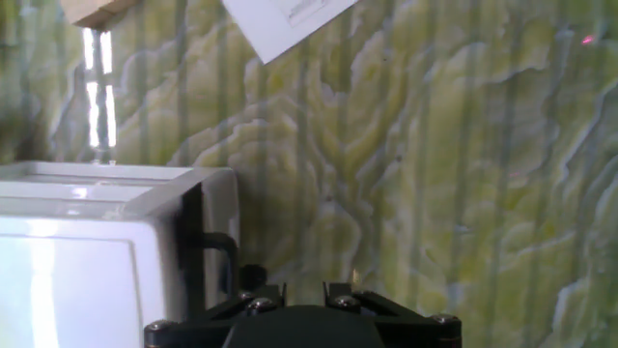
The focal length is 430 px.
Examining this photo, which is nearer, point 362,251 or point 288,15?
point 288,15

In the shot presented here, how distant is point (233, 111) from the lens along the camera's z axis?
16.72 inches

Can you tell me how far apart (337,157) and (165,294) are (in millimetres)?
220

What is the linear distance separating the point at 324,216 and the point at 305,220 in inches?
0.79

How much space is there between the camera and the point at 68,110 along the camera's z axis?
0.431 m

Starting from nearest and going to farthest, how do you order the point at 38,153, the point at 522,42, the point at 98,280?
the point at 98,280 < the point at 522,42 < the point at 38,153

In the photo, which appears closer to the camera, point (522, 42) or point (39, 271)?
point (39, 271)

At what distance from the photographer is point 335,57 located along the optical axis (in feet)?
1.356

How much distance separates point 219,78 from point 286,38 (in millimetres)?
75

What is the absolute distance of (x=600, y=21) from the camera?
15.82 inches

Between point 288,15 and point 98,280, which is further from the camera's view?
point 288,15

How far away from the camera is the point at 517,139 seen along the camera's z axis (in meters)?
0.418

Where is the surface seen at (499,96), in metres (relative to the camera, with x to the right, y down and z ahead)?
(0.177, -0.070, 0.413)

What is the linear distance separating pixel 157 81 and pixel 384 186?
0.243 meters

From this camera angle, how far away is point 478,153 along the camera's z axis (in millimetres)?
422

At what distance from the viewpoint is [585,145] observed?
0.417m

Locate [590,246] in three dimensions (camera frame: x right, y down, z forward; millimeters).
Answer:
(274, 75, 431)

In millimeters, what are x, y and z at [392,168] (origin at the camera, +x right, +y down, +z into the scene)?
(79, -1, 427)

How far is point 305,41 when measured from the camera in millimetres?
412

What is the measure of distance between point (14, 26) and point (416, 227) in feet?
1.433

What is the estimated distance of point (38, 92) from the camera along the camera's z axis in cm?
42.9

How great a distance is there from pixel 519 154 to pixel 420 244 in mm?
128

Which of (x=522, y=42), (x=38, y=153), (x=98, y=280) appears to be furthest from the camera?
(x=38, y=153)
